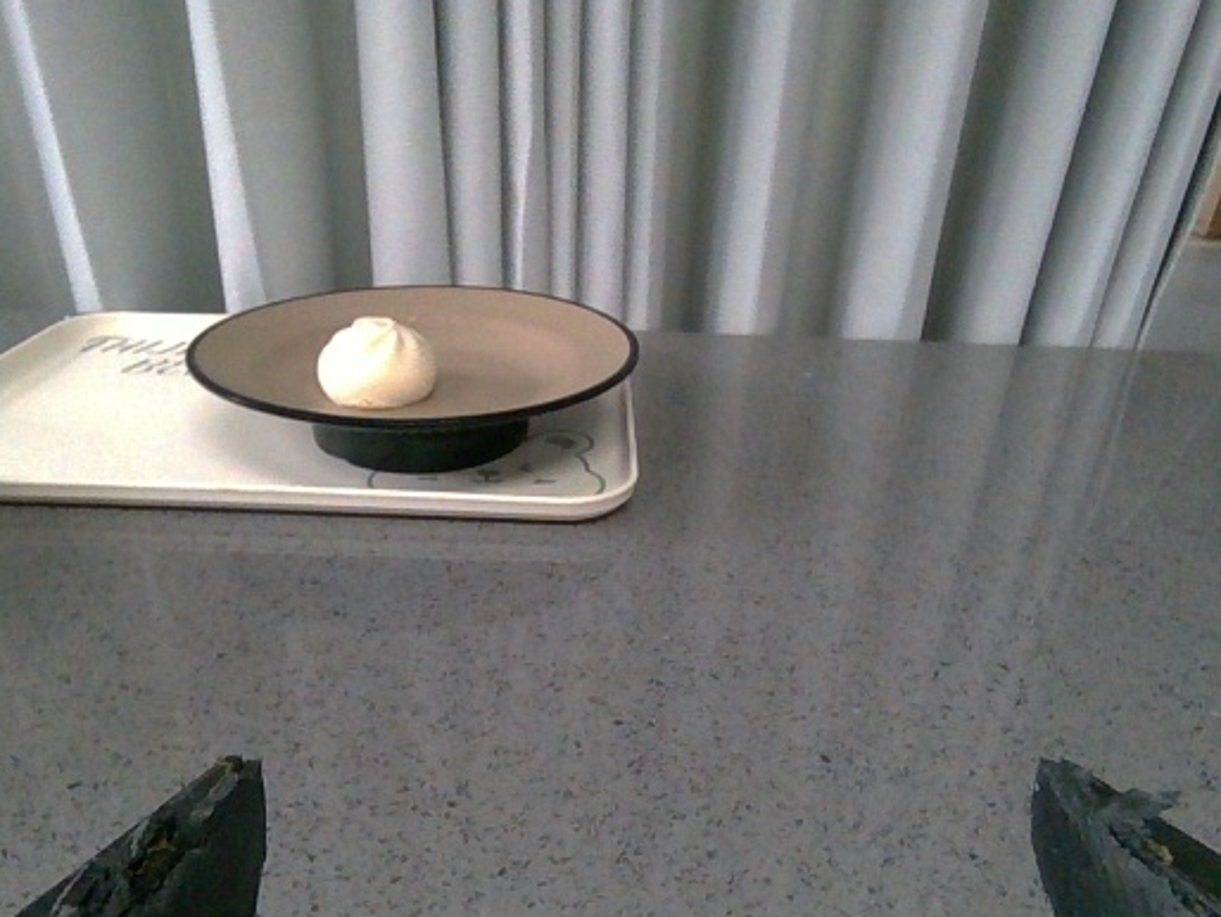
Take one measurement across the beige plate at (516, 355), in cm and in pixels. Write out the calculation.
Actual span ≈ 21.8 cm
Edges: (188, 358), (635, 358)
Span in the image = 635 − 188 = 447 px
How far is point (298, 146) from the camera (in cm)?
66.1
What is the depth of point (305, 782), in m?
0.283
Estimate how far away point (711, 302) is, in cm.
71.9
